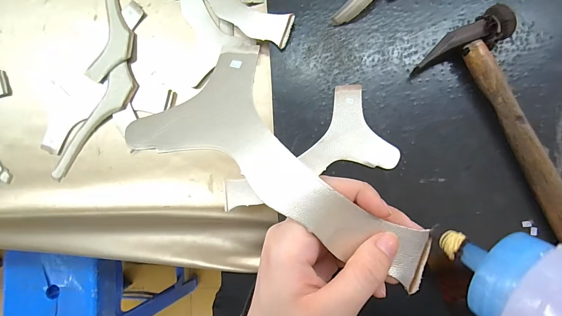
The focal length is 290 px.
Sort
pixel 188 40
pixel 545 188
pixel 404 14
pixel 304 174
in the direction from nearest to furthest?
1. pixel 304 174
2. pixel 545 188
3. pixel 404 14
4. pixel 188 40

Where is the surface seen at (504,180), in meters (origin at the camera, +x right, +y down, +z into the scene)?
(0.220, 0.022, 0.285)

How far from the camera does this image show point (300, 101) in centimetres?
31.5

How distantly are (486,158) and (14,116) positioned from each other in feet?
1.883

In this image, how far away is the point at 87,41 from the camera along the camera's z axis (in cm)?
37.4

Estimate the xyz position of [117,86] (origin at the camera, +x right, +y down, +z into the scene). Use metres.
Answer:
(-0.207, -0.090, 0.365)

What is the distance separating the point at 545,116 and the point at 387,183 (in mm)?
161

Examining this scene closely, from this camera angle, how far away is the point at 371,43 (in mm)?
307

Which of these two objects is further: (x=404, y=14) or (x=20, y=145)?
(x=20, y=145)

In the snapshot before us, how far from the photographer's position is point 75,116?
14.73 inches

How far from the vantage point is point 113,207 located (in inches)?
14.17

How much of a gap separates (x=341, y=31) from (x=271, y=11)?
8.2 centimetres

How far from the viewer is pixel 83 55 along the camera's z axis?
372 millimetres

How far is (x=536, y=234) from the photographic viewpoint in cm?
27.5

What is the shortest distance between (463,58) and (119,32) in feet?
1.308

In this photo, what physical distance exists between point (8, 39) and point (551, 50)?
633 mm

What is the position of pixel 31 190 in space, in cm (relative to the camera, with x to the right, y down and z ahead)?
(-32.9, 4.3, 38.2)

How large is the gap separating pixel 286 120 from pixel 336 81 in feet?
0.222

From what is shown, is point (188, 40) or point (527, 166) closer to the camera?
point (527, 166)

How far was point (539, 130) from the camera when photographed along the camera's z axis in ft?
0.917

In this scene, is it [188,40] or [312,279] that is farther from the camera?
[188,40]

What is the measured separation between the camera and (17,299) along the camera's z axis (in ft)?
2.196

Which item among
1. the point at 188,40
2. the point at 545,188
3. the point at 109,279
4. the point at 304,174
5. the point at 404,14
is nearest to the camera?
the point at 304,174
